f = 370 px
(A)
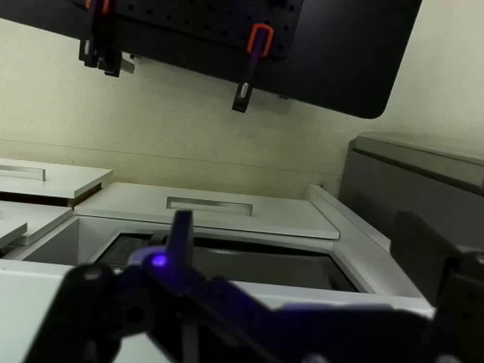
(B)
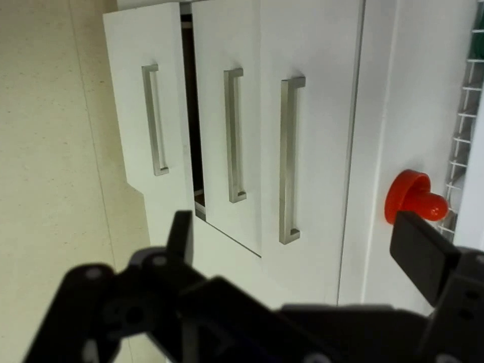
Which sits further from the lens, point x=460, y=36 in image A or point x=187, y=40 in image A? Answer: Point x=460, y=36 in image A.
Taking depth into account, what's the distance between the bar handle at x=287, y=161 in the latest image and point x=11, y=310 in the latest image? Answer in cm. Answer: 108.4 centimeters.
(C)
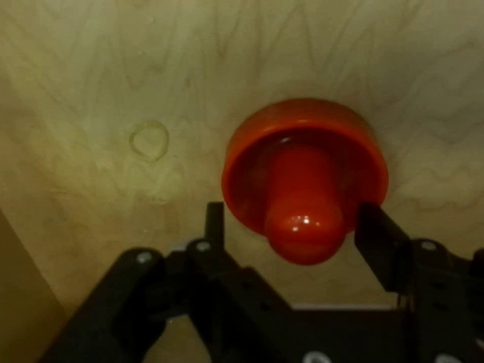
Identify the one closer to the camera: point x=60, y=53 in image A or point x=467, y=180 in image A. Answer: Point x=467, y=180 in image A.
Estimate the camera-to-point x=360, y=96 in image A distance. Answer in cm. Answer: 61.5 centimeters.
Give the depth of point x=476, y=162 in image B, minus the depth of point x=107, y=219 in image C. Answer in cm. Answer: 27.3 centimeters.
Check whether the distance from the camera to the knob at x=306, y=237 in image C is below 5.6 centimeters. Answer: No.
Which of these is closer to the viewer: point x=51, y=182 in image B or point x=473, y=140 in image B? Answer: Point x=473, y=140 in image B.
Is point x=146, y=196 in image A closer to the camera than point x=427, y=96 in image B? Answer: No.
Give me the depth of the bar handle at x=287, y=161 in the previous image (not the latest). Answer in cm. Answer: 50.9 centimeters.
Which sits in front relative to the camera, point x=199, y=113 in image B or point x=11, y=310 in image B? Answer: Point x=199, y=113 in image B.
